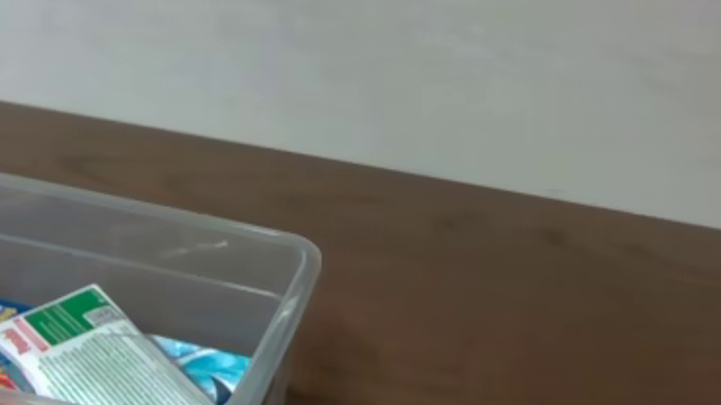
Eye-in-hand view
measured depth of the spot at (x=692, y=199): 58.7 centimetres.
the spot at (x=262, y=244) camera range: 28.9 centimetres.
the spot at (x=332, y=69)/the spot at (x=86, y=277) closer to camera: The spot at (x=86, y=277).
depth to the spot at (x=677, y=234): 57.7 centimetres.
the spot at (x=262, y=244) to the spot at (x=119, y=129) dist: 40.5 centimetres.
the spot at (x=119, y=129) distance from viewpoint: 63.5 centimetres.
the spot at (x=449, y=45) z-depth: 56.8 centimetres.
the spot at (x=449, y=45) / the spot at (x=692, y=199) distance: 27.2 centimetres.
